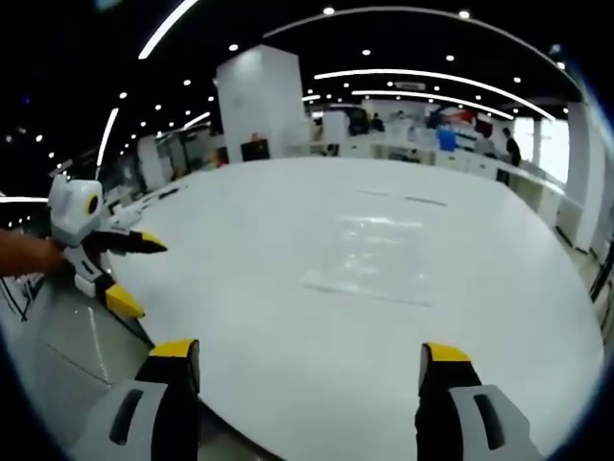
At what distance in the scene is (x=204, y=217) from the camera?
519 millimetres

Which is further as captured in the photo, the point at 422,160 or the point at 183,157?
the point at 183,157

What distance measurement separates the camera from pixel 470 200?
47.2 centimetres

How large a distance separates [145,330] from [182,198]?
0.730 m

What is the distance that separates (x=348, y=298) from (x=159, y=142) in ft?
18.155

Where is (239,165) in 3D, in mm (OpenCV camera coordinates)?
(-484, -557, 1292)

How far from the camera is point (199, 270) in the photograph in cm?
31.2

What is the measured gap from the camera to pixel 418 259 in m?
0.280

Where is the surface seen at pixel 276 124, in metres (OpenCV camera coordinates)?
(-0.431, -1.651, 2.407)

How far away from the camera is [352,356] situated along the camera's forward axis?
0.171m

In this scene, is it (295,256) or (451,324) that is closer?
(451,324)

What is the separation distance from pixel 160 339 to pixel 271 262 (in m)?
0.204

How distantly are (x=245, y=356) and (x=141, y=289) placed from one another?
261 mm

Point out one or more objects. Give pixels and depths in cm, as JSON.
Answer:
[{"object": "bag", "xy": [376, 259], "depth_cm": 29.4}, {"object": "white column", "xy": [260, 101], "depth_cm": 217.8}]

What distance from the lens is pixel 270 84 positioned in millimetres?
2107

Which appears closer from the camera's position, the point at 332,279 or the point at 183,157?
the point at 332,279

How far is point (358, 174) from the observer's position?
734mm

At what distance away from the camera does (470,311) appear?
0.598ft
